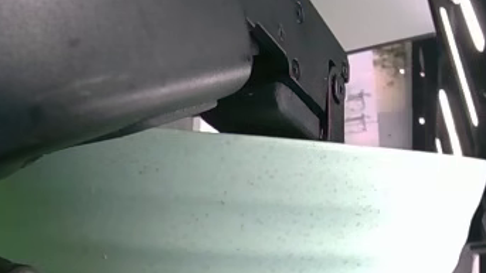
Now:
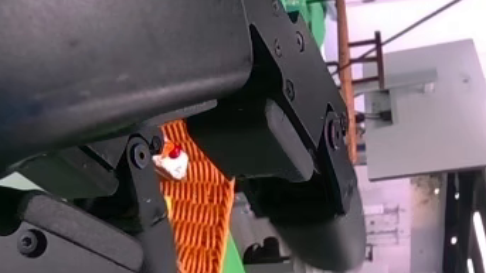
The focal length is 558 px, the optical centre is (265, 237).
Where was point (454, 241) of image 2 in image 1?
[421, 121]
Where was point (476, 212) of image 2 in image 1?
[442, 90]
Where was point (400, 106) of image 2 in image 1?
out of view
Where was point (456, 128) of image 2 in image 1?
out of view
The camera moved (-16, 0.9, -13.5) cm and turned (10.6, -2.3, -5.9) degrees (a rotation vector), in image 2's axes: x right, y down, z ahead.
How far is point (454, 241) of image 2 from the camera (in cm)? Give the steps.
Match in image 1: (421, 121)
Lens distortion: small
Without the rotation = (421, 121) rotated by (-10.6, 2.3, 5.9) degrees = (448, 243)
Parallax in x = 448 - 454 = -6 px, too small to triangulate
Depth ≈ 617.5 cm
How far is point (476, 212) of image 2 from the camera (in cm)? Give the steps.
Match in image 1: (442, 90)
Lens distortion: small
Without the rotation = (442, 90) rotated by (-10.6, 2.3, 5.9) degrees = (470, 215)
Parallax in x = 470 - 476 = -6 px, too small to triangulate
Depth ≈ 596.2 cm
